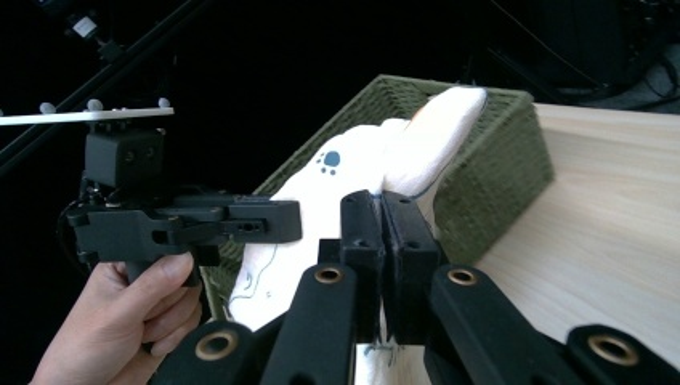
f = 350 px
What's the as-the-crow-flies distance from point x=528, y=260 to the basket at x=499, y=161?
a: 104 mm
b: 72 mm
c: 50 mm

a

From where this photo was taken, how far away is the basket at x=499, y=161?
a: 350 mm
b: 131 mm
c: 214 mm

a

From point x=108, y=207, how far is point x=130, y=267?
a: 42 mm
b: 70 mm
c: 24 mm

a

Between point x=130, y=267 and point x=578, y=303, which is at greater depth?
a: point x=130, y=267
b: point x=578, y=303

b

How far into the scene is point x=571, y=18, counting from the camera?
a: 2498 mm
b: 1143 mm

b

